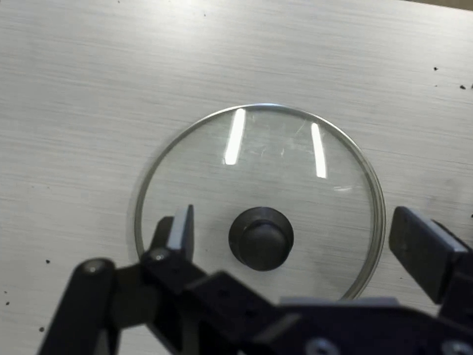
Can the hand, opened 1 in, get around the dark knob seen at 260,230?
no
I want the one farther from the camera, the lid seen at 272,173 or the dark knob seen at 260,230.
the lid
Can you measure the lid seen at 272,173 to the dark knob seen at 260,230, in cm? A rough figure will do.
about 7 cm
